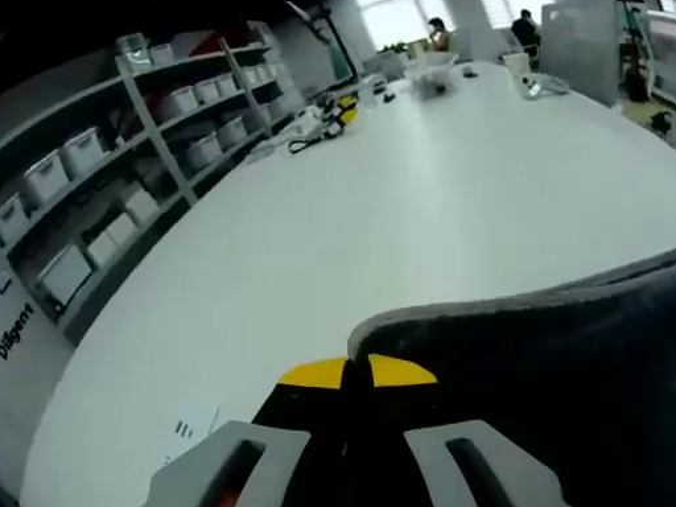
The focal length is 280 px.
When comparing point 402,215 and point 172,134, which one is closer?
point 402,215

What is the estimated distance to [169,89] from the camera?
7.584 feet

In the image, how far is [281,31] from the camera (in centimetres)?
400.6

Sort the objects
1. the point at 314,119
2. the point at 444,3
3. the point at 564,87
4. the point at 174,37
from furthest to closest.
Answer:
the point at 444,3
the point at 174,37
the point at 314,119
the point at 564,87

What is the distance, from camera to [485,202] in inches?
10.29

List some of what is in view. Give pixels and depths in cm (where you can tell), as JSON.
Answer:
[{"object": "windows", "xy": [398, 19]}, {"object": "grey towel", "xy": [572, 366]}, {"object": "white table", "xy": [453, 207], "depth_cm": 27.9}]

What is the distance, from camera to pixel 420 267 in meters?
0.237

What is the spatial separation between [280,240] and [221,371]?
205 millimetres

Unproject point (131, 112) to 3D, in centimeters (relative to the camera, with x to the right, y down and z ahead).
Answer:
(-206.3, -131.5, 193.3)

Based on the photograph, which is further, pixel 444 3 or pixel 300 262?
pixel 444 3

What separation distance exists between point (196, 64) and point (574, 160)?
315.6 centimetres

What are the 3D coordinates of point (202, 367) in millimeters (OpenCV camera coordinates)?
(-140, 120, 250)

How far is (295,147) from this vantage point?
847 millimetres

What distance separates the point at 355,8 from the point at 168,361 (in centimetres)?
586.3

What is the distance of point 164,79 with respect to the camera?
6.486ft

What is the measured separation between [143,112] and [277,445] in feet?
7.785

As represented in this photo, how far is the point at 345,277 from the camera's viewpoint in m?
0.270

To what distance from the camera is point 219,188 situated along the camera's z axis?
3.016ft
